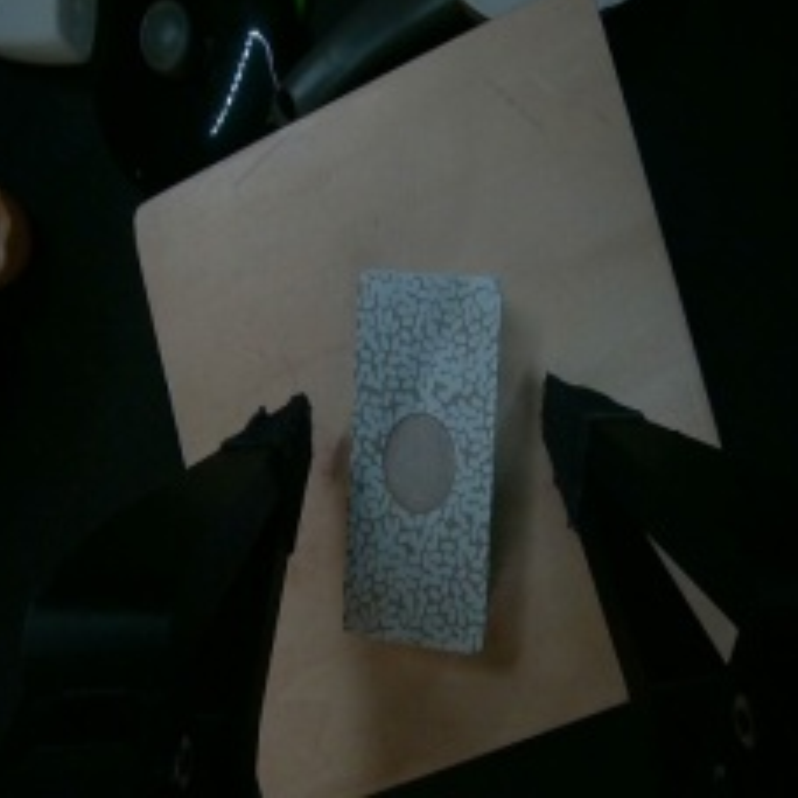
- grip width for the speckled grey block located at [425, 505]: 3cm
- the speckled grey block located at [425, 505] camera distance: 13cm
